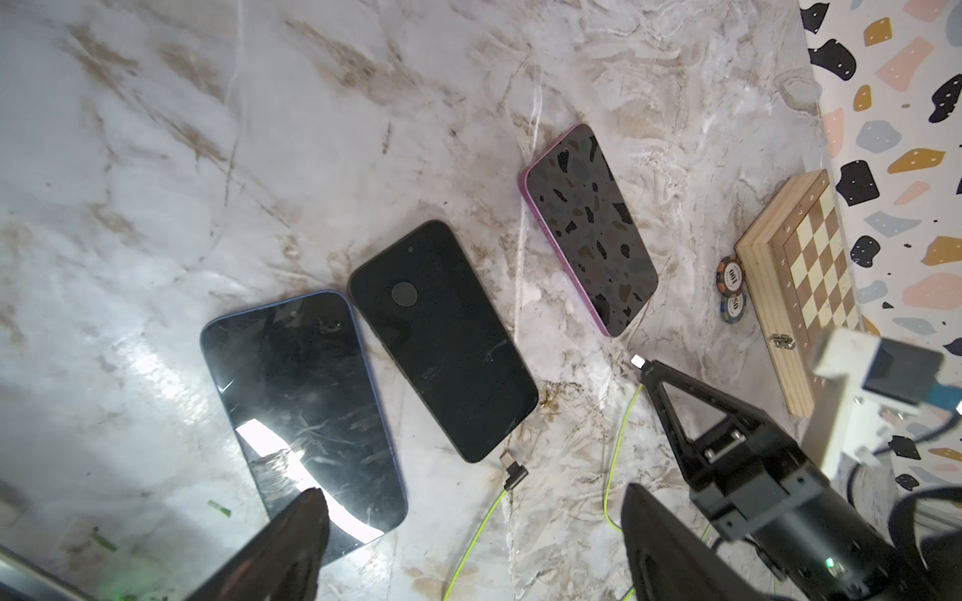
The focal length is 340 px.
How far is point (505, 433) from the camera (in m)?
0.239
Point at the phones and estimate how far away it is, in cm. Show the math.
Position in the image: (442, 339)
Endpoints: (388, 247), (514, 427)
Apparent size = √((514 - 388)² + (427 - 247)²) = 220 px
True size ≈ 14.4 cm
Distance from the camera = focal length × true size / apparent size = 340 × 14.4 / 220 = 22.3 cm
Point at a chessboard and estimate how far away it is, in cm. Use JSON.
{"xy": [802, 281], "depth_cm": 34.4}
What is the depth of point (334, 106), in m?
0.183
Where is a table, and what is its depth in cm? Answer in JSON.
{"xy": [156, 156], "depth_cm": 15.5}
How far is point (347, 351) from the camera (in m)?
0.189
